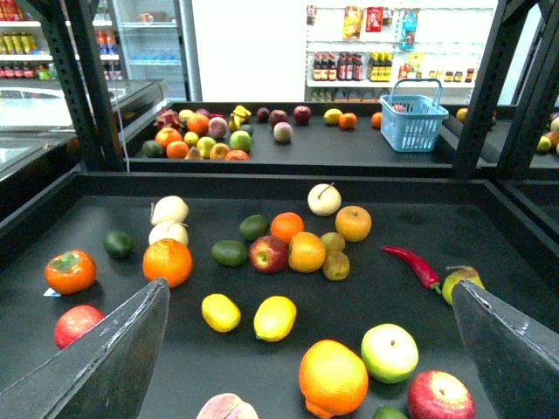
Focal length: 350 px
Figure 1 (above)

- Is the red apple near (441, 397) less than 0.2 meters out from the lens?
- No
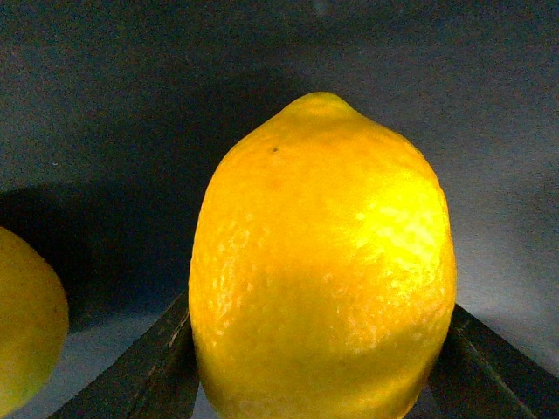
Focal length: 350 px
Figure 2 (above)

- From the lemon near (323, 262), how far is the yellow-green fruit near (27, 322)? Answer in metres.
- 0.087 meters
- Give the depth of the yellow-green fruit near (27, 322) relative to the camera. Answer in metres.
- 0.095 meters
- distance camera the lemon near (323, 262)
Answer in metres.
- 0.061 meters
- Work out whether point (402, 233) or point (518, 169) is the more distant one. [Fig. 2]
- Point (518, 169)
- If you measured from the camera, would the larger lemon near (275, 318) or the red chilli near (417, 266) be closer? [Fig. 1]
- The larger lemon
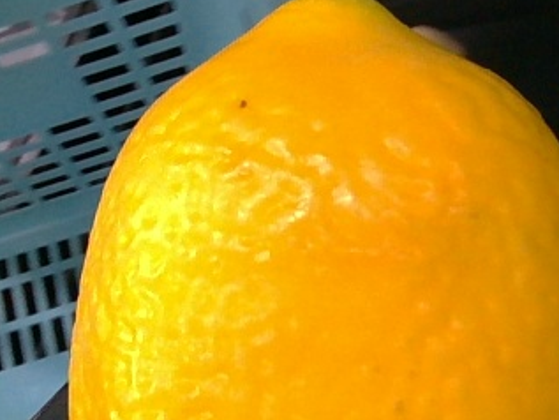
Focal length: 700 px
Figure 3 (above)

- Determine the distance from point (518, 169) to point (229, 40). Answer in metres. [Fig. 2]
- 0.112 meters
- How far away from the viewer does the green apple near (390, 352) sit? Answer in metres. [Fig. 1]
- 0.505 meters
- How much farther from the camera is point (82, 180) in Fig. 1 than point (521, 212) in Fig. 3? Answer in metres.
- 0.940 meters
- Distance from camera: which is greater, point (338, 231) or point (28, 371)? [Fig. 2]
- Point (28, 371)
